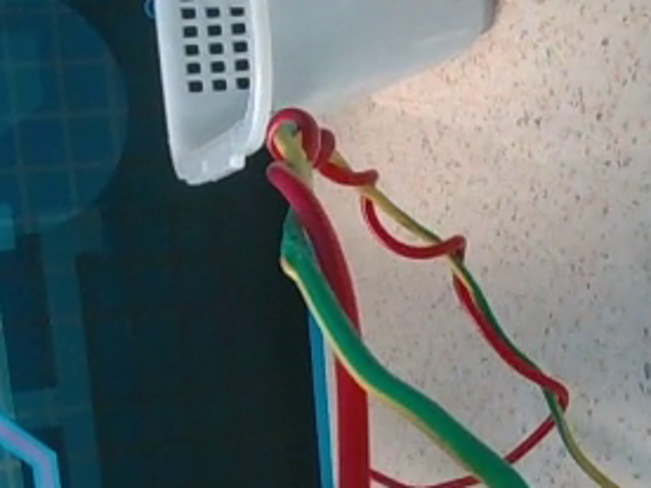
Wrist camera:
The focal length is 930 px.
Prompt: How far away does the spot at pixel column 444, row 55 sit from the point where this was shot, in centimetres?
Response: 37.2cm

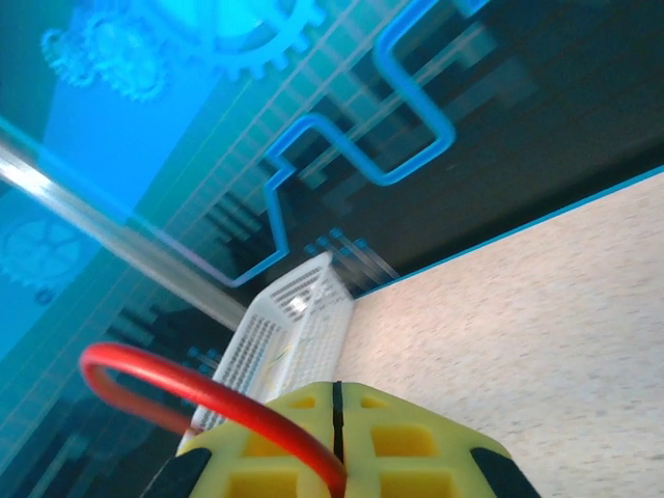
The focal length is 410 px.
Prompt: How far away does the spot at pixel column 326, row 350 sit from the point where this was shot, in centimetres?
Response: 63.4cm

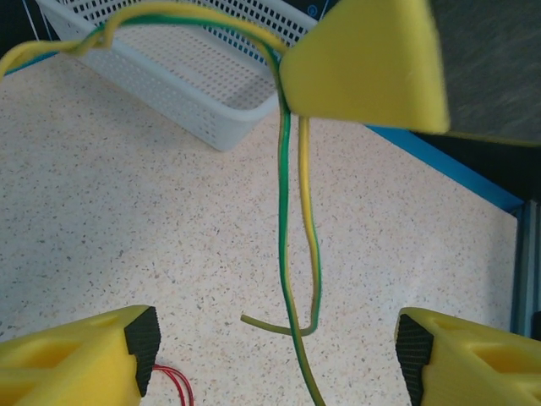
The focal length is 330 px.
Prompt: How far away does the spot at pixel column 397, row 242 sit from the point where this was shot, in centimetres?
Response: 42.9cm

